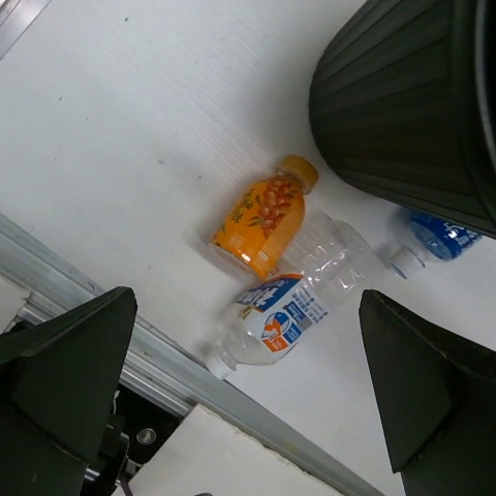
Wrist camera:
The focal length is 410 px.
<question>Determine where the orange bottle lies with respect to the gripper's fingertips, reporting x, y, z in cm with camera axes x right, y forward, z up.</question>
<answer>(0.8, 20.5, 4.7)</answer>
